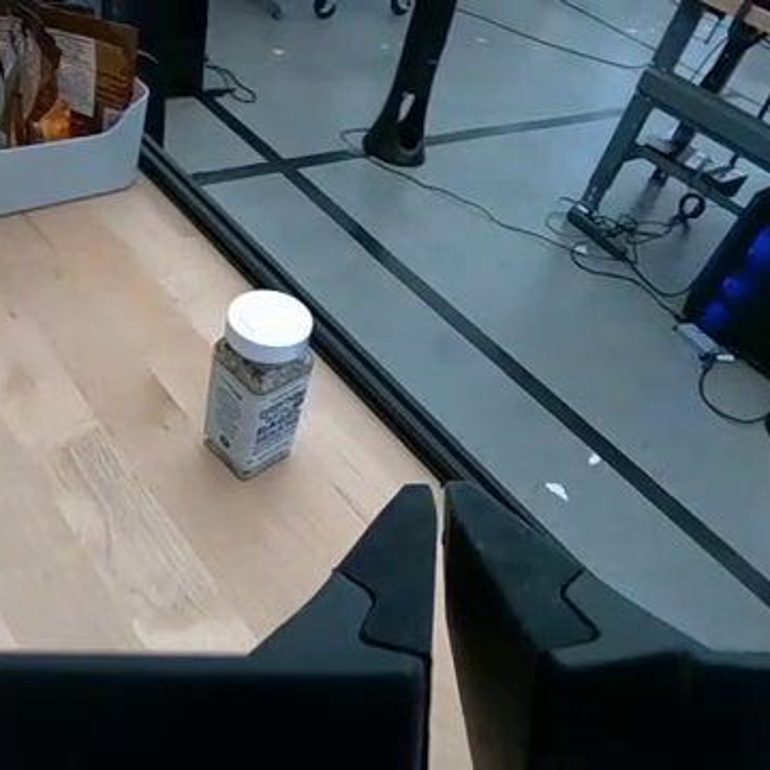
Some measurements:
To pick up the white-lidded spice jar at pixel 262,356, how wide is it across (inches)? 2.0
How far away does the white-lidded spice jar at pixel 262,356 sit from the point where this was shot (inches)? 13.8
